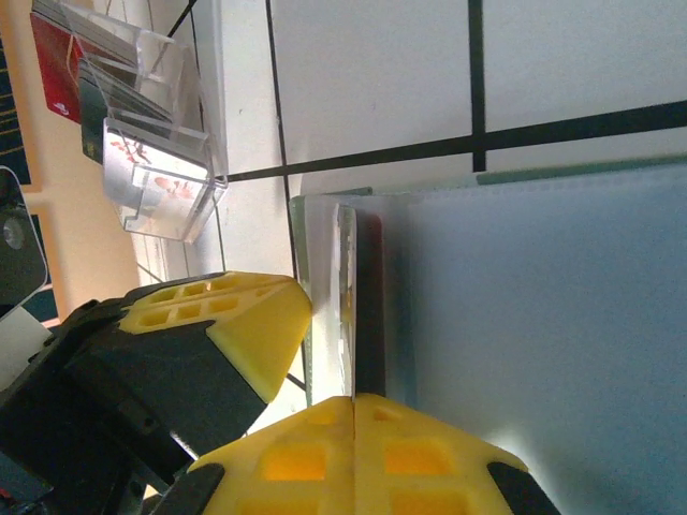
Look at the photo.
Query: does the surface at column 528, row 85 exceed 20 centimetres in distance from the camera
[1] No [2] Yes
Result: 1
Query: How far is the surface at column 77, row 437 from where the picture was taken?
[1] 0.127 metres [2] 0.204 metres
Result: 1
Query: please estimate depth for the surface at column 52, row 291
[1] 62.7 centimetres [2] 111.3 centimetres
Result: 1
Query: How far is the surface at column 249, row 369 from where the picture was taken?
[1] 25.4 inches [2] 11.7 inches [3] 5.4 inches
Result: 3
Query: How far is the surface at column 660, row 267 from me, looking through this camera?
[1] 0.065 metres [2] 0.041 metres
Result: 1
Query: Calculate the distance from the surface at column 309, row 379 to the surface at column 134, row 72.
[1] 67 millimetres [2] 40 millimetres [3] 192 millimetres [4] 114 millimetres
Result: 3
